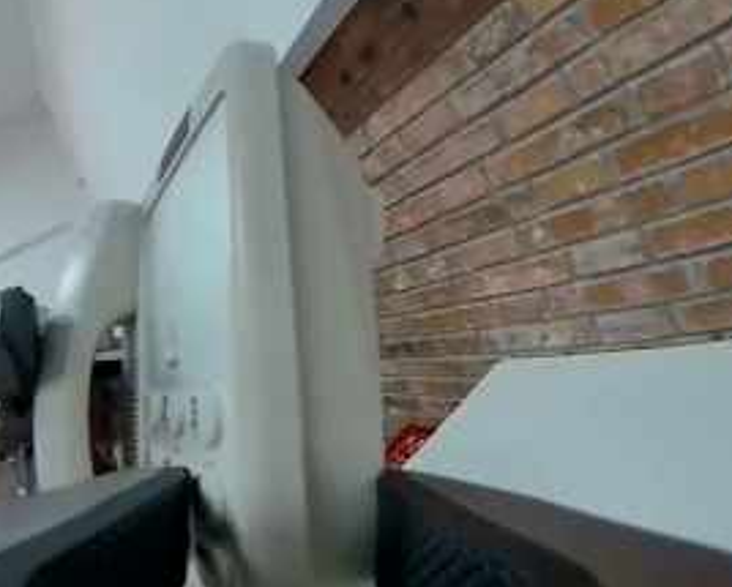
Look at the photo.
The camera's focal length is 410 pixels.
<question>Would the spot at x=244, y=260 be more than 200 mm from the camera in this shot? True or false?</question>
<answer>False</answer>
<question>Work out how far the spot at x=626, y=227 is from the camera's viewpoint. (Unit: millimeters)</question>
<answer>About 532 mm</answer>
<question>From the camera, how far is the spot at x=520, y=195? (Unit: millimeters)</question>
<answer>About 624 mm</answer>
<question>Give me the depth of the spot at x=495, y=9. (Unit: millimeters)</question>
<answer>About 493 mm</answer>
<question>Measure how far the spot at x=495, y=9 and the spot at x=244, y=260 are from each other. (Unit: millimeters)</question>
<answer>About 590 mm</answer>
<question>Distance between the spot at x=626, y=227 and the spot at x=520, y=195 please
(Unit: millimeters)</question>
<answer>About 163 mm</answer>
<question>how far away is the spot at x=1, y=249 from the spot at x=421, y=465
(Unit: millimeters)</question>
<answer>About 2743 mm</answer>
